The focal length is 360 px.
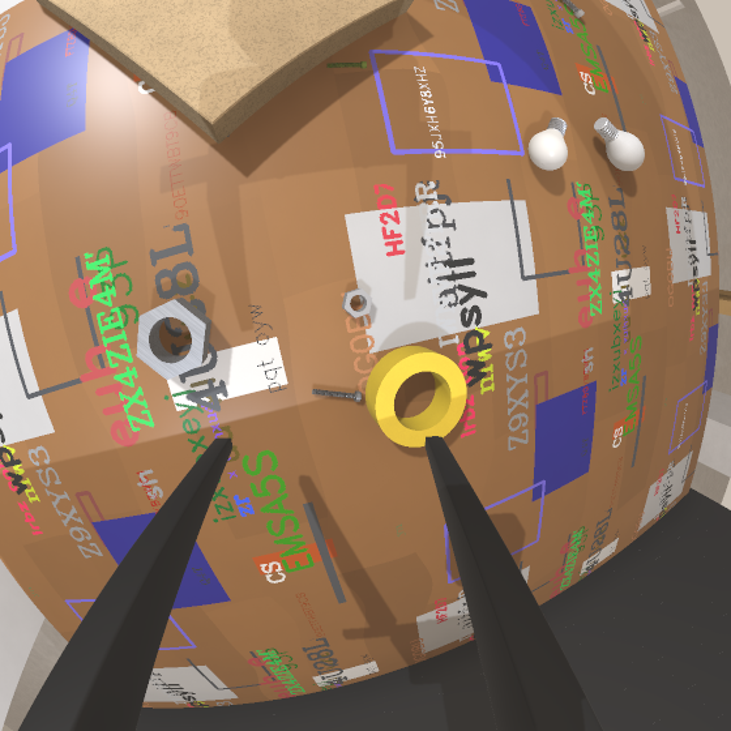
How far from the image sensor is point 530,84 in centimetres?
17.6

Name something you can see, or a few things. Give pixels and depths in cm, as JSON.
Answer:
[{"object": "bolt", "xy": [354, 396], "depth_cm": 18.9}, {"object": "bulb", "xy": [550, 146], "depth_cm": 16.6}, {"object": "nut", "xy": [363, 308], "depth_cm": 17.9}]

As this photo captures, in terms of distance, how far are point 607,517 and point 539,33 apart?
0.44 m

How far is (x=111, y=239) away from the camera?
0.14m

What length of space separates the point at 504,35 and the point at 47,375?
13.91 inches

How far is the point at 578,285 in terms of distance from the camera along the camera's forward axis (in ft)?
0.72

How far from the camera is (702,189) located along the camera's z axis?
248 millimetres

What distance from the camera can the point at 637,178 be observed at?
0.709 ft

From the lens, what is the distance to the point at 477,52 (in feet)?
0.54

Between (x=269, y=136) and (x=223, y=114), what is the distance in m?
0.03

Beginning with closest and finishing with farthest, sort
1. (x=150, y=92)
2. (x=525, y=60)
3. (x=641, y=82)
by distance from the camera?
(x=150, y=92) → (x=525, y=60) → (x=641, y=82)

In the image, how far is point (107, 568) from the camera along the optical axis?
176 mm

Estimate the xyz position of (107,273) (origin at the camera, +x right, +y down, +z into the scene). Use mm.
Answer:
(-127, -45, 145)

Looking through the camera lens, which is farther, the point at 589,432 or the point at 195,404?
the point at 589,432

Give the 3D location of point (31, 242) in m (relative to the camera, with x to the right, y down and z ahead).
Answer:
(-0.176, -0.065, 0.127)

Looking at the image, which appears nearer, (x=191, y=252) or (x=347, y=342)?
(x=191, y=252)

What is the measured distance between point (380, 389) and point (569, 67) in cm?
28.1

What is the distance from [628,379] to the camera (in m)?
0.26
